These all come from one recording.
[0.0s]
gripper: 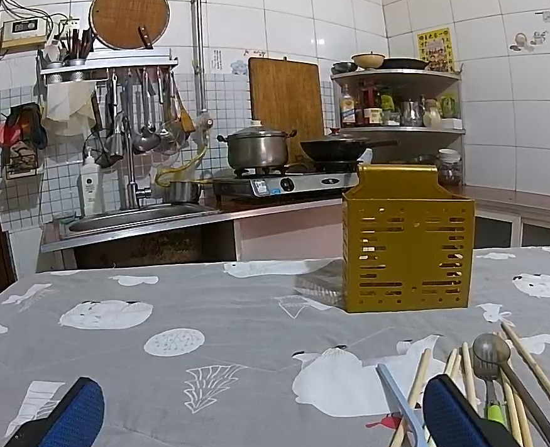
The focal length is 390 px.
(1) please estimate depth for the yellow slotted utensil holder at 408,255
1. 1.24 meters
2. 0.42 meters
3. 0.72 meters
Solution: 2
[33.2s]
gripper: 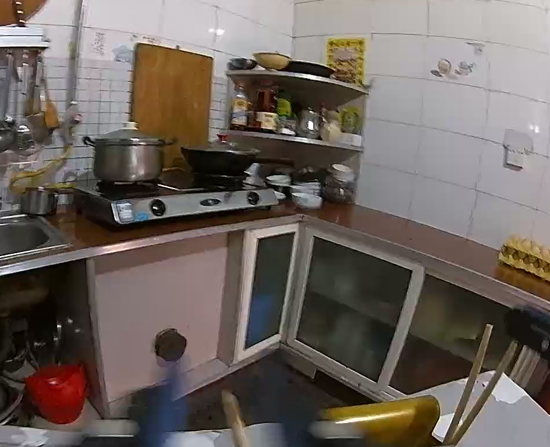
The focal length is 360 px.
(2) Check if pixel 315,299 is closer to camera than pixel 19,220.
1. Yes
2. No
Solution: 2
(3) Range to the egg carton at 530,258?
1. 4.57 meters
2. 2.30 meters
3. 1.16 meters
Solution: 3
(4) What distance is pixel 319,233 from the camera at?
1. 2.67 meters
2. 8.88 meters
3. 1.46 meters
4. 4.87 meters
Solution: 3
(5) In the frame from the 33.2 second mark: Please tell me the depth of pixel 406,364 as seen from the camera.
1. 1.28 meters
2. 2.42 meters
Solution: 1
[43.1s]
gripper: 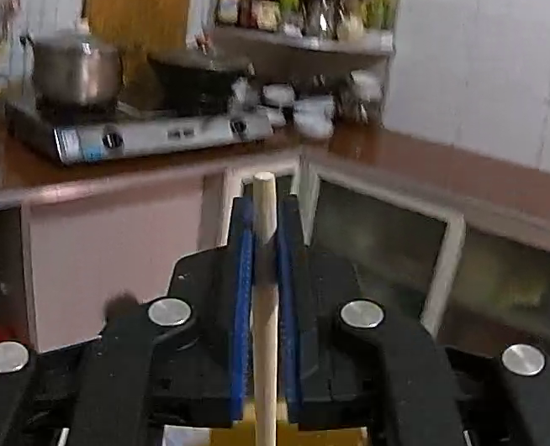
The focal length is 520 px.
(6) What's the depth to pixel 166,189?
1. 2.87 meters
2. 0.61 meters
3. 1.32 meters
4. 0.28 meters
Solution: 3
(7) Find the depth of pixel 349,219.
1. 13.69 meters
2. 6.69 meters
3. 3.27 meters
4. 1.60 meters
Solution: 4
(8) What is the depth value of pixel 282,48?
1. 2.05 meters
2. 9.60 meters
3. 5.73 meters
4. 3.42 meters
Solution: 1
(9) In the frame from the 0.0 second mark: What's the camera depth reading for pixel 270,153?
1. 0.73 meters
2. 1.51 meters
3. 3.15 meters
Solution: 2
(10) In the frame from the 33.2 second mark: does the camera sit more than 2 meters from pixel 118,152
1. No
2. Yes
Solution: 1
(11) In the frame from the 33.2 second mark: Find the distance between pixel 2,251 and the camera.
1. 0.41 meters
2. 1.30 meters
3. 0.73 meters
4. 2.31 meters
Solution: 3
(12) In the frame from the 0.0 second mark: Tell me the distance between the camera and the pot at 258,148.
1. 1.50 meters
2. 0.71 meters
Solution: 1
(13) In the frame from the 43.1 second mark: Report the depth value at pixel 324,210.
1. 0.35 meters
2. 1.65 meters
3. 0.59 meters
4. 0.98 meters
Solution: 2
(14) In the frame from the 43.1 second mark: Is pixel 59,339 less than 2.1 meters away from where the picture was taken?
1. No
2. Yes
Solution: 2
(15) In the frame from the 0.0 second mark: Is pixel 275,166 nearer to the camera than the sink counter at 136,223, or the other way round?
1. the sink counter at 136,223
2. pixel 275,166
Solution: 1
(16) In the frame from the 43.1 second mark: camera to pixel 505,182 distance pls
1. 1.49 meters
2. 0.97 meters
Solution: 1
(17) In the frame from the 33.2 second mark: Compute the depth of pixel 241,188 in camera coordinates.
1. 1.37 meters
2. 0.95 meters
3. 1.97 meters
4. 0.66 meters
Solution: 1
